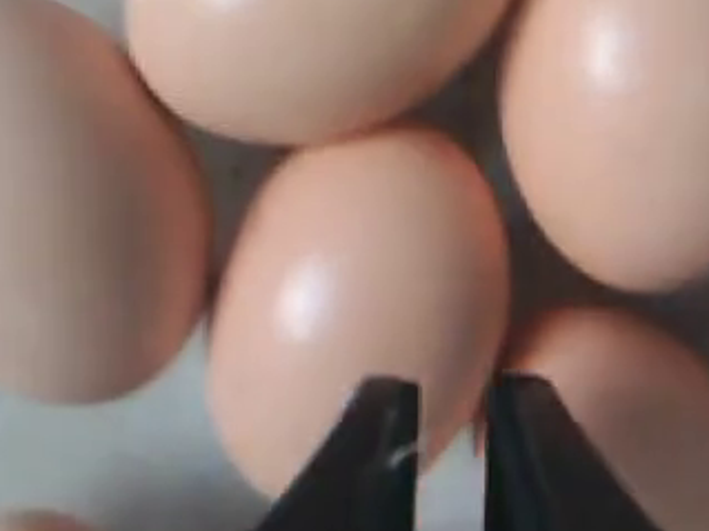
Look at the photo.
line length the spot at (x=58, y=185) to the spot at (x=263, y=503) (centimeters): 8.8
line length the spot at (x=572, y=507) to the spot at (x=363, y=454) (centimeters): 1.9
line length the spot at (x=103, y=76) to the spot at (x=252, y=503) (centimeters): 9.3
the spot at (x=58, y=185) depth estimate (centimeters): 14.3
